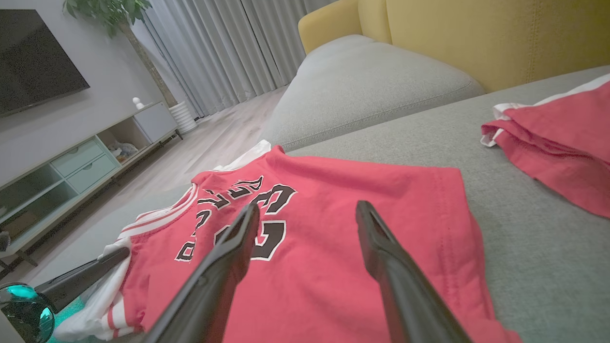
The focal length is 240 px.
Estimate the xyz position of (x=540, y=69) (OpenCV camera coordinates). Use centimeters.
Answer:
(41.8, -18.3, 42.1)

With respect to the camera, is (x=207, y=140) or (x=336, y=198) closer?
(x=336, y=198)

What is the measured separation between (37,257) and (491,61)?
256.2 centimetres

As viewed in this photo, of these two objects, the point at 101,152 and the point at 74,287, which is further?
the point at 101,152

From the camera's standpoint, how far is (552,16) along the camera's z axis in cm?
37.8

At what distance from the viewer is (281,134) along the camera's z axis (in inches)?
24.01

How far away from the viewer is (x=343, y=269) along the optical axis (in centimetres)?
16.2

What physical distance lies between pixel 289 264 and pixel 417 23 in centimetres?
102.6

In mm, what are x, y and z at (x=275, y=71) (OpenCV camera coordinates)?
(-415, -1432, 3554)

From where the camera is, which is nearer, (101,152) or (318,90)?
(318,90)

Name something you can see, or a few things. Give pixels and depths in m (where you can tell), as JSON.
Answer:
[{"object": "yellow backrest", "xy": [477, 36], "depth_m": 0.527}, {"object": "dark television", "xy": [27, 56]}]

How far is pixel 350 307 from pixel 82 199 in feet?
7.688

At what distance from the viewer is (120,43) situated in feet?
9.324

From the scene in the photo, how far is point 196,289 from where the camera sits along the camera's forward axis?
6.5 centimetres

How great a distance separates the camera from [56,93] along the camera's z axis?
1.994 m

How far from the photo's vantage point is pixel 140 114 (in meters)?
2.447

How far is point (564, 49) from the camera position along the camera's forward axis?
390 millimetres

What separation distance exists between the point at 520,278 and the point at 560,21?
49.0 cm
